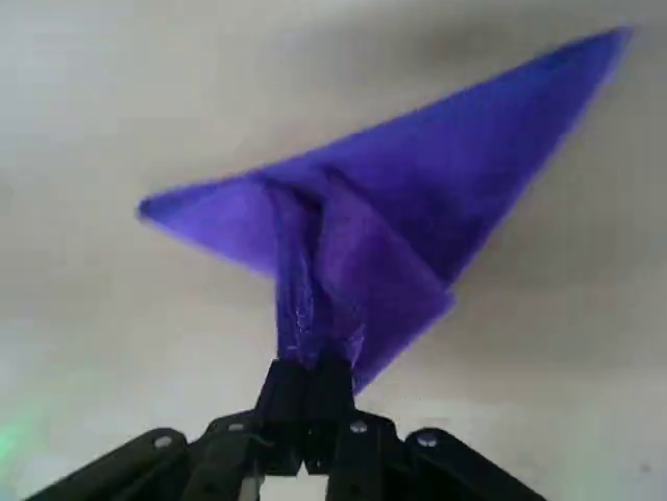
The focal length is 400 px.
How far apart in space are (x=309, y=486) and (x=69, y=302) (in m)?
0.318

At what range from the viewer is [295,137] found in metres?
0.222

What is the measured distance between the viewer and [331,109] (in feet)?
0.685

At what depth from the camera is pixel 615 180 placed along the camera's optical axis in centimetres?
19.8

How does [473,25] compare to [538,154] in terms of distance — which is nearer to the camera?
[473,25]

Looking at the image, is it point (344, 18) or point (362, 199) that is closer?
point (344, 18)

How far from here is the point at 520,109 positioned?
0.188 metres

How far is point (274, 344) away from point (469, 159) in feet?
0.684

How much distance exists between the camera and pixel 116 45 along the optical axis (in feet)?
0.704

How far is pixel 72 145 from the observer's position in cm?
25.9

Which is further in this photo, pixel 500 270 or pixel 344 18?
pixel 500 270

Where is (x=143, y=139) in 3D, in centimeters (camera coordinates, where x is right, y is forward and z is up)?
(-11.8, 24.4, 7.0)

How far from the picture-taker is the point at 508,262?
237 mm

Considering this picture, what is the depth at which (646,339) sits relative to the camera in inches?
9.72

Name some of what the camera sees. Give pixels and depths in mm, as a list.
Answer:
- towel [416,219]: 229 mm

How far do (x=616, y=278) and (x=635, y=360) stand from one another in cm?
7.1

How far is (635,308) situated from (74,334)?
0.456 meters

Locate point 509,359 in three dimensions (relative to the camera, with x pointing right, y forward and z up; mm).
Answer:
(120, 280, -73)
